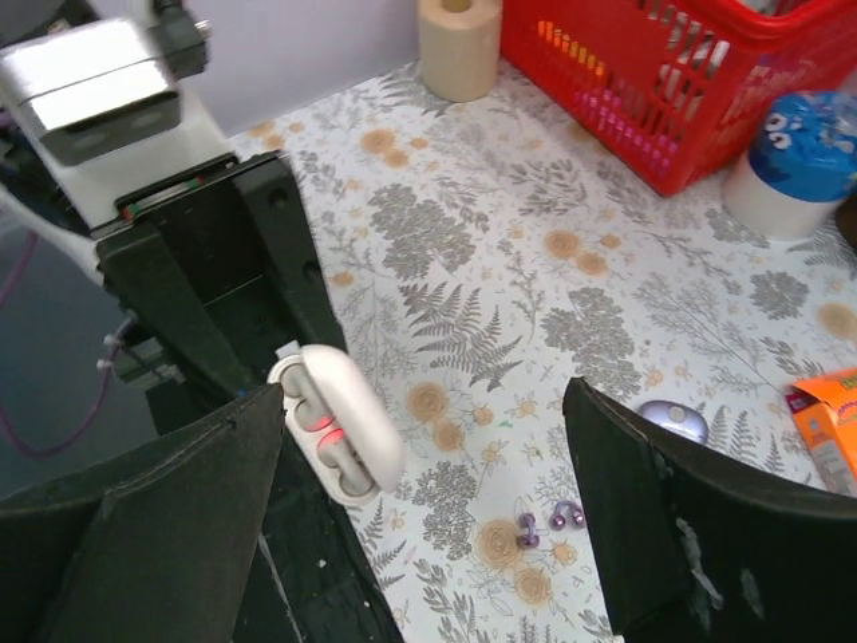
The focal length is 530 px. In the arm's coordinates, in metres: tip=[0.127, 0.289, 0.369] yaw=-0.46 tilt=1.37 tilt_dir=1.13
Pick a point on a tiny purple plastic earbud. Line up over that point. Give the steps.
Tiny purple plastic earbud: pixel (528, 541)
Where the gripper would land: (460, 542)
Gap right in the image: about 0.058 m
Gap up in the image: about 0.000 m
Image right, in the arm's axes = (cos(yaw), sin(yaw)) = (cos(-0.46), sin(-0.46)) = (0.896, -0.444)
Image up, in the arm's axes = (-sin(yaw), cos(yaw)) = (0.444, 0.896)
Move = gap right * image right + gap up * image up = 0.058 * (0.896, -0.444) + 0.000 * (0.444, 0.896) = (0.052, -0.026) m
Goal = tip + move = (0.127, 0.289) + (0.052, -0.026) = (0.179, 0.263) m
Length of the move = sqrt(0.052^2 + (-0.026)^2) = 0.058 m
Lined up before the move (within 0.02 m)? 0.058 >= 0.02, so no
